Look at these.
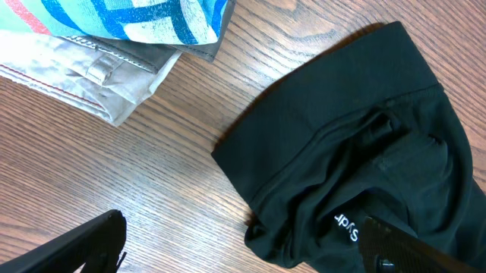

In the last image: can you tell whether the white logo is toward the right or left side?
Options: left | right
right
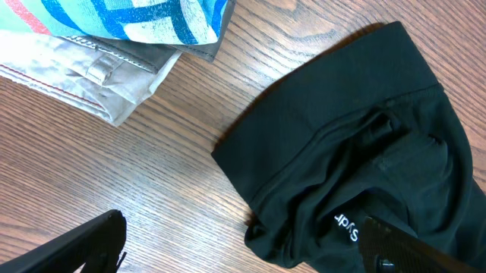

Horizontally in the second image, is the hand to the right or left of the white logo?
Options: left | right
left
